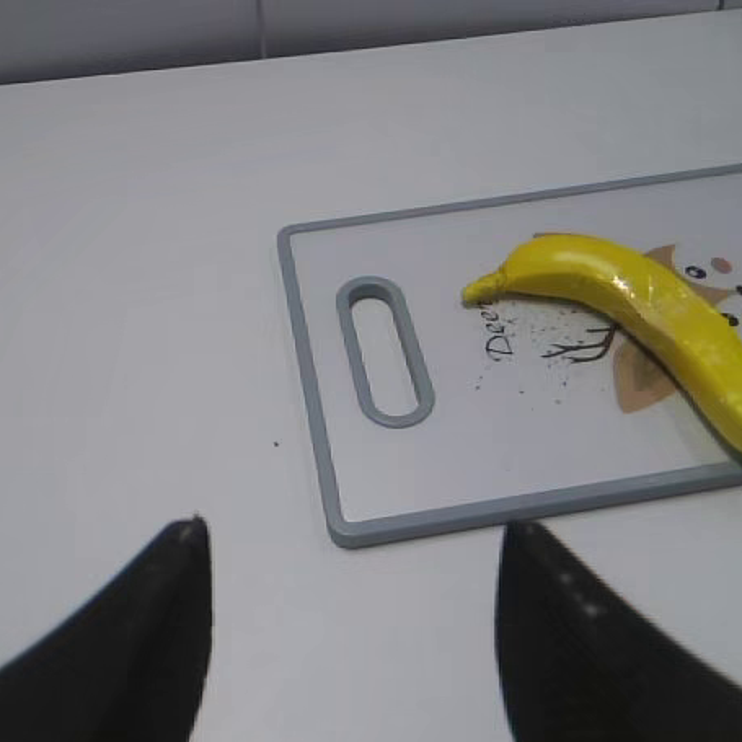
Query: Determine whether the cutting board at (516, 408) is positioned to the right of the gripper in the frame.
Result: yes
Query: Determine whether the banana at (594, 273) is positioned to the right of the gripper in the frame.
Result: yes
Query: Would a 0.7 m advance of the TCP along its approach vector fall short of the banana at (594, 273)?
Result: no
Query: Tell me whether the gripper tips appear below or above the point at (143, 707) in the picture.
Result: In the picture, the gripper tips are above the point at (143, 707).
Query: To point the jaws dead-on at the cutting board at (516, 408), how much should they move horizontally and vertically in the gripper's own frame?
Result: It's 0.087 m right and 0.093 m down.
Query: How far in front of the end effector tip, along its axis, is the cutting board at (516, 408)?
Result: Something like 0.282 m.
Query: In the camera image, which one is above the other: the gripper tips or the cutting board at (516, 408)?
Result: In the camera image, the cutting board at (516, 408) is above the gripper tips.
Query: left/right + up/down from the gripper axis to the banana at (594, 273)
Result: The gripper should go 0.134 m right and 0.032 m down.
